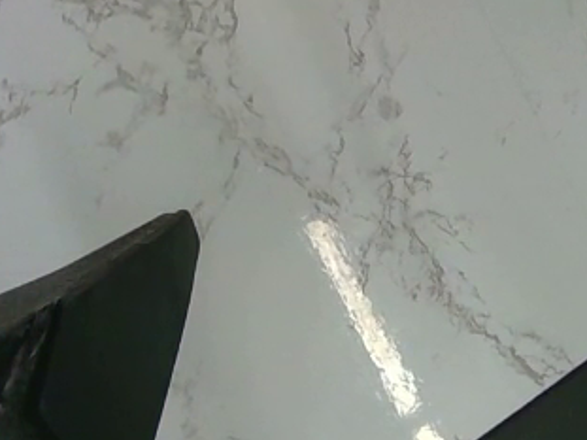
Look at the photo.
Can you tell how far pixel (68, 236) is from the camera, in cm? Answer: Approximately 33.9 centimetres
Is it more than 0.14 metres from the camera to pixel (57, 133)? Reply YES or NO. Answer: YES
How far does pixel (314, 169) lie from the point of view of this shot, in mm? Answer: Approximately 366 millimetres
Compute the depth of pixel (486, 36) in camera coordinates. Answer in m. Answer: Approximately 0.395 metres
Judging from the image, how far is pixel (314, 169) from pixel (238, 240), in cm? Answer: Approximately 5.0 centimetres
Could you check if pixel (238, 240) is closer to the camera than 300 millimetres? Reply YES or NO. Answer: NO
